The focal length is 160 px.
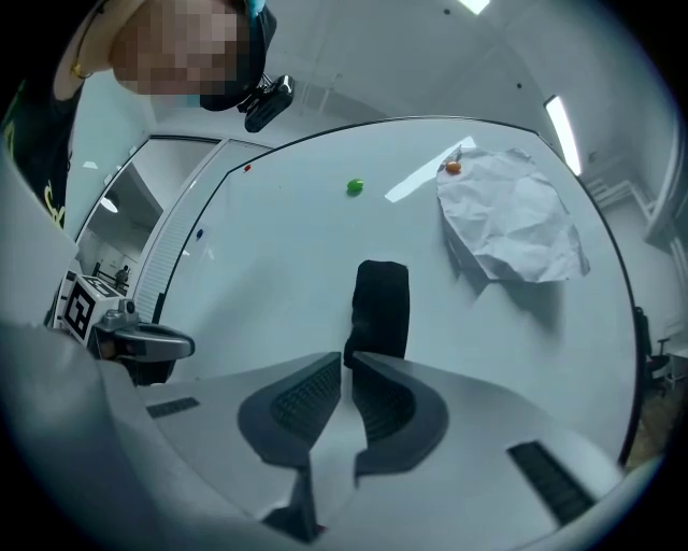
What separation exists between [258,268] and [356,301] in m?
0.199

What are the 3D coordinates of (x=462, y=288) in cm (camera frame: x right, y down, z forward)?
(13.9, 1.7, 16.7)

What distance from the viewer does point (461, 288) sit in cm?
16.8

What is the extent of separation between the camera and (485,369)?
12.8cm

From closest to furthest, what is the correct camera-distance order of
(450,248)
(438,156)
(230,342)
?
1. (450,248)
2. (230,342)
3. (438,156)

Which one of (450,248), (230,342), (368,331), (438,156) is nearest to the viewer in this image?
(368,331)

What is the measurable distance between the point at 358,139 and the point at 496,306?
45.6cm

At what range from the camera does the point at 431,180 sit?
23.6 cm

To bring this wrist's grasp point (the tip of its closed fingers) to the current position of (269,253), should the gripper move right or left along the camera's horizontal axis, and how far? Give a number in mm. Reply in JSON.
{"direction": "left", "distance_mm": 129}

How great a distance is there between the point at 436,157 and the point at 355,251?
0.848 feet

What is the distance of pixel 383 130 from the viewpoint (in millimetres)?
338

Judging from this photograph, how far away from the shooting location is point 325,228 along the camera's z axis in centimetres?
25.7

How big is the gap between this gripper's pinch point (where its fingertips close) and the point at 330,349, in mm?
88

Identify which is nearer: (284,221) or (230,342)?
(230,342)

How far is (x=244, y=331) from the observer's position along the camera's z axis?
229 mm

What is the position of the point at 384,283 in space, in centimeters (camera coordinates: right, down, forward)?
(3.9, 0.9, 15.8)

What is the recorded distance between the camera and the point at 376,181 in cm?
26.8

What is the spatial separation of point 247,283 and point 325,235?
0.162m

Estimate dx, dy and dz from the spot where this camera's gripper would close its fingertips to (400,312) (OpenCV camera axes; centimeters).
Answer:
(5.7, -1.9, 3.5)

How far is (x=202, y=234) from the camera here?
0.405 meters

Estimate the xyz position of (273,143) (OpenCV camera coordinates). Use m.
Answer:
(-0.574, -1.050, 1.032)

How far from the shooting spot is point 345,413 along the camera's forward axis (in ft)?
0.501

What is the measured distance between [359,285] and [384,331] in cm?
5.4

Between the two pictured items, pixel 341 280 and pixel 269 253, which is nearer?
pixel 341 280

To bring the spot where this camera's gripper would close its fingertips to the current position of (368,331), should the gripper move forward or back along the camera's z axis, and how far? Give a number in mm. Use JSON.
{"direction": "forward", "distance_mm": 36}

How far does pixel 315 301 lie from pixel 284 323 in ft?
0.183

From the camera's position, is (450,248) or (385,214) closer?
(450,248)
